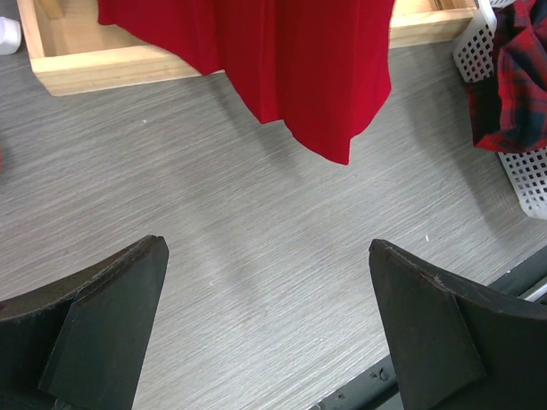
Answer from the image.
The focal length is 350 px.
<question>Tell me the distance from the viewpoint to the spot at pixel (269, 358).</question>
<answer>0.389 m</answer>
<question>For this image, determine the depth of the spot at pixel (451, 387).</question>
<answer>0.083 m</answer>
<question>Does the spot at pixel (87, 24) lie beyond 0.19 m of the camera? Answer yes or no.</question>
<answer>yes</answer>
